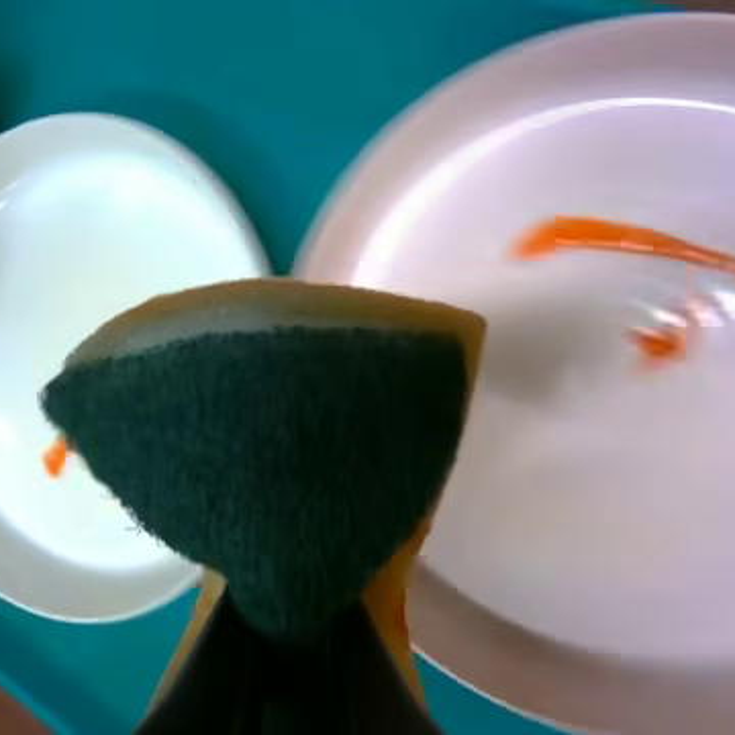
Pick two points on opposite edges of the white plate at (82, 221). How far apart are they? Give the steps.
Actual size ~ 19.8 cm
Edge pixels: (10, 601), (117, 118)
Size in pixels = sqrt((117 - 10)**2 + (601 - 118)**2) = 495 px
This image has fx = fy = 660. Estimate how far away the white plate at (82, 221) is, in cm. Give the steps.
Depth = focal length * actual size / size in pixels = 660 * 19.8 / 495 = 26.4 cm
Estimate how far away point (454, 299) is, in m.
0.20
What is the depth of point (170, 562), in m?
0.25
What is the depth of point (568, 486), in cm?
19.3
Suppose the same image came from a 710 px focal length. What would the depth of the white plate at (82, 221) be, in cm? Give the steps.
Depth = focal length * actual size / size in pixels = 710 * 19.8 / 495 = 28.4 cm
